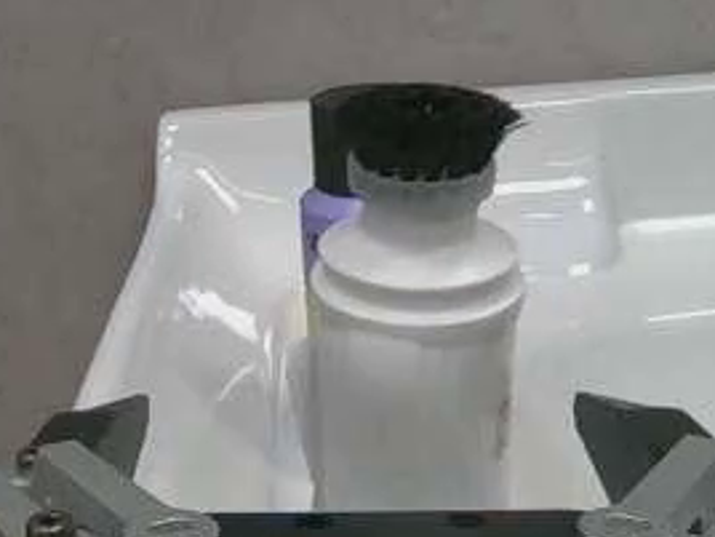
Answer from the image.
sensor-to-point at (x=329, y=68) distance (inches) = 21
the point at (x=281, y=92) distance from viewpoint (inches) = 21
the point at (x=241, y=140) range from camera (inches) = 20
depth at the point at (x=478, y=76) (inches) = 21
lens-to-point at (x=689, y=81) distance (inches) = 21
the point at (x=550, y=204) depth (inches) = 20
